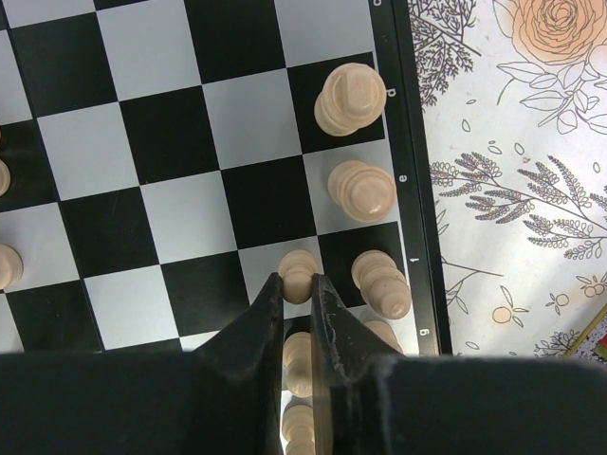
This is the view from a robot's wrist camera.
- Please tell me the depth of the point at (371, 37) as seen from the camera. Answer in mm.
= 147
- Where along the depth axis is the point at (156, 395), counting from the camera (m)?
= 0.03
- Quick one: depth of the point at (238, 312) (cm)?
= 16
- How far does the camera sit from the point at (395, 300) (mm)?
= 122
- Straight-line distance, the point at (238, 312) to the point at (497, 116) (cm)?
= 13
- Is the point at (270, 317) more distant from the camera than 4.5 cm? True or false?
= true
